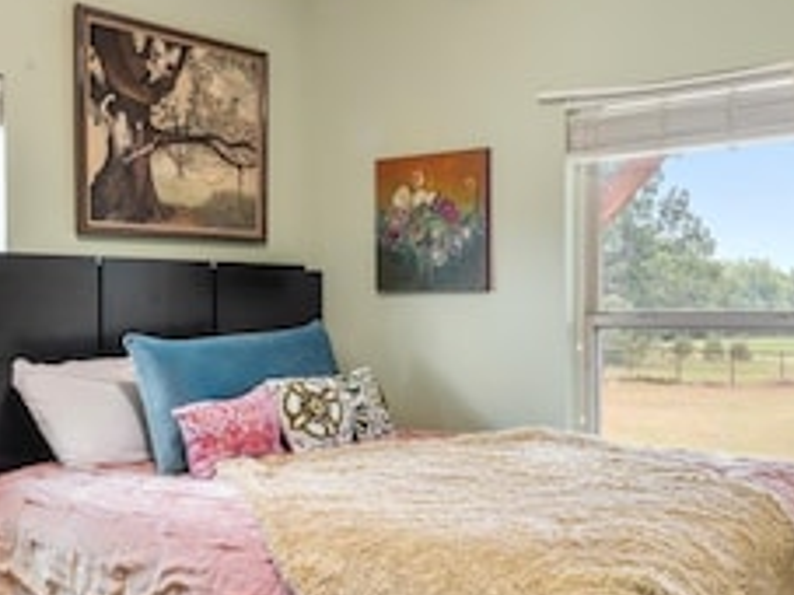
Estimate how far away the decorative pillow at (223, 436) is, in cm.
276.2
